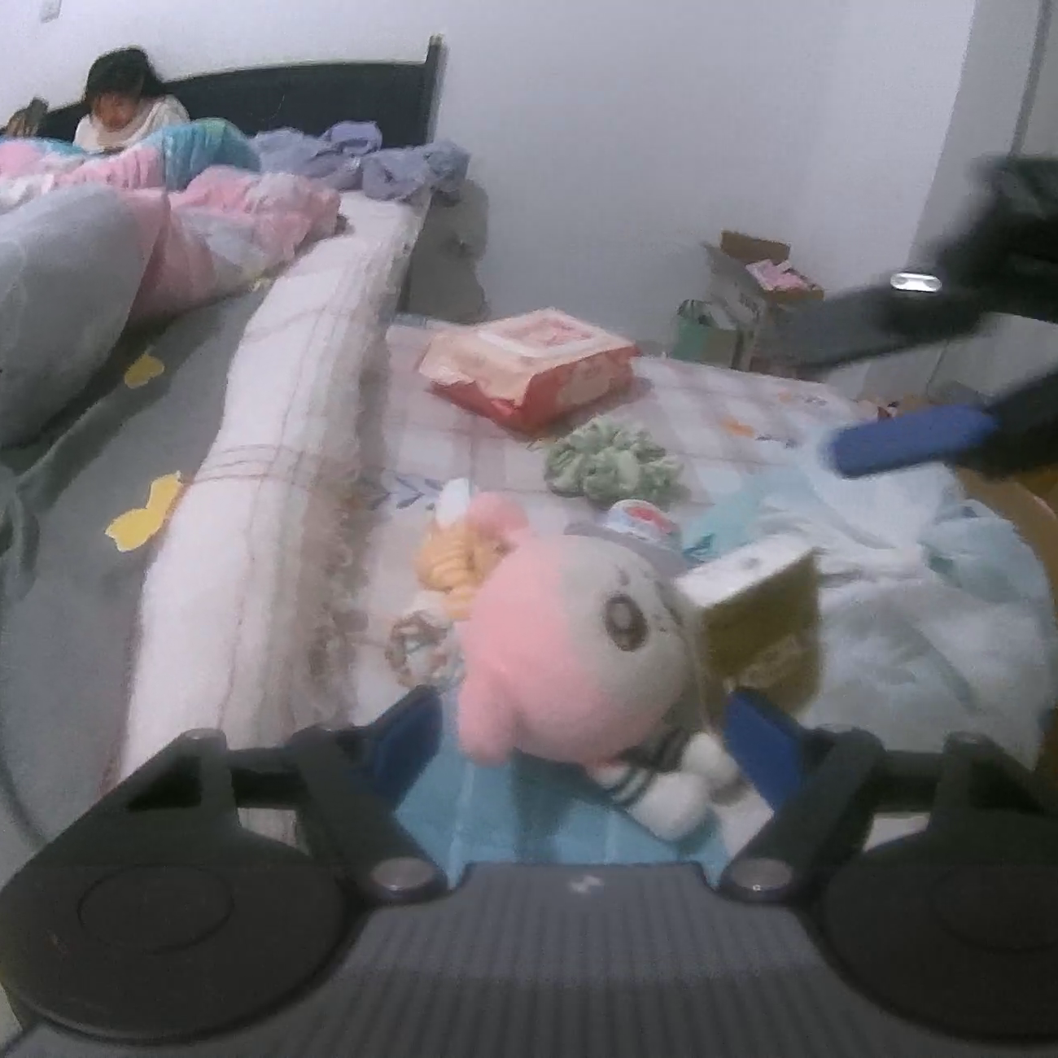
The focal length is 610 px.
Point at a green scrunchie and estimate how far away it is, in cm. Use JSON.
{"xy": [611, 469], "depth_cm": 39.1}
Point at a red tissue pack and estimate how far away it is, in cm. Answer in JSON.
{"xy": [530, 367], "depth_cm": 44.2}
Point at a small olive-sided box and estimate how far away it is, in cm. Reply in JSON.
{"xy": [749, 603], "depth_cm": 20.5}
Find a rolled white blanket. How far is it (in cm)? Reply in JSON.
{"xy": [269, 489], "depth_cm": 26.5}
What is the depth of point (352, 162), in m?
1.207
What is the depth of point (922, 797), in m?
0.079
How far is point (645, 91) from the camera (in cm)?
148.2
